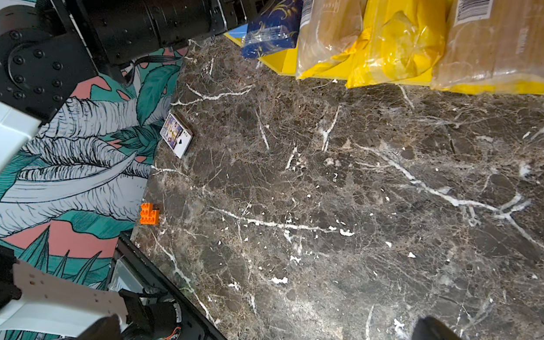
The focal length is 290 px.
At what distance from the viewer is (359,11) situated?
0.263m

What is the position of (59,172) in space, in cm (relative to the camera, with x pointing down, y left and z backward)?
(0.5, 48.7, -65.2)

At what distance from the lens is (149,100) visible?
766 mm

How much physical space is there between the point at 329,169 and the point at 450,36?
0.249m

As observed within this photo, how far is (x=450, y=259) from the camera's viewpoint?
0.342m

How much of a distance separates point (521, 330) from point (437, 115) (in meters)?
0.227

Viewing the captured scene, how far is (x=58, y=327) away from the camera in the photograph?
0.379 meters

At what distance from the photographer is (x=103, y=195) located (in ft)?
2.429

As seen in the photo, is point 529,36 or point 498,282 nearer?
point 529,36

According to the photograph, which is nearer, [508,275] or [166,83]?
[508,275]

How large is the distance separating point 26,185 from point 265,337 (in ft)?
1.903

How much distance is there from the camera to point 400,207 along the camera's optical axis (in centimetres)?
38.3

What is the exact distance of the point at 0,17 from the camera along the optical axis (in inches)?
8.59

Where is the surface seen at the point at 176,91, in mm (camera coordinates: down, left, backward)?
(-189, 246, -741)

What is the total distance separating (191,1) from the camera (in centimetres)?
26.3

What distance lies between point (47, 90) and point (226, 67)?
44.4 cm

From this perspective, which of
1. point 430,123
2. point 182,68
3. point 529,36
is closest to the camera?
point 529,36

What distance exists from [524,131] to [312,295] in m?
0.318

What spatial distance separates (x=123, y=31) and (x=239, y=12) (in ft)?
0.342

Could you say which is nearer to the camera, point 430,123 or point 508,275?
point 508,275

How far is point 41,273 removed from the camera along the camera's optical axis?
0.378m

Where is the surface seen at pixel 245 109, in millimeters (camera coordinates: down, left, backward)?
(-113, 55, -579)

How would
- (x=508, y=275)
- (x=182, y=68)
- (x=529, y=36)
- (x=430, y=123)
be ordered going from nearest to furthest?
(x=529, y=36) < (x=508, y=275) < (x=430, y=123) < (x=182, y=68)
